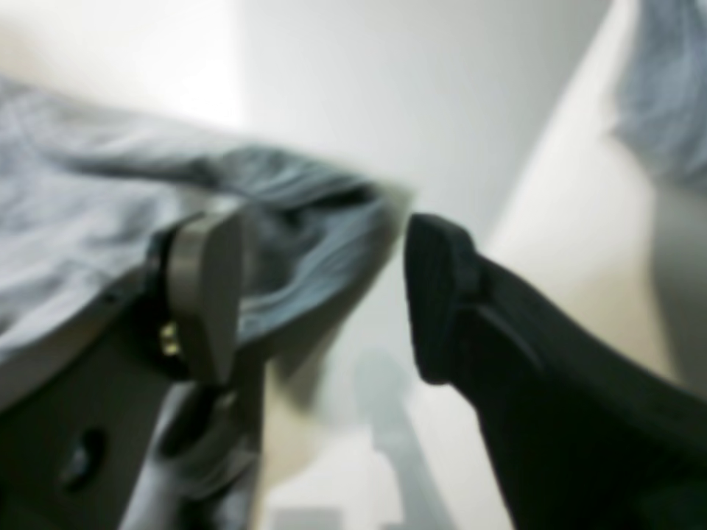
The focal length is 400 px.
### I need the depth offset of the point at x=508, y=299 relative to the point at x=34, y=367, please. Give it in cm.
2.1 centimeters

### Is the distance from the camera to the point at x=410, y=116 smaller than the distance from the camera to the point at x=113, y=344?
nope

### Compute the depth of the point at x=373, y=80 in camera coordinates. Give it in cm.
20.1 centimeters

### Could you check if the point at x=131, y=27 is closer to the camera than 40 centimeters?
yep

### Need depth of the point at x=705, y=273 from the camera. Give it in cm.
17.6 centimeters

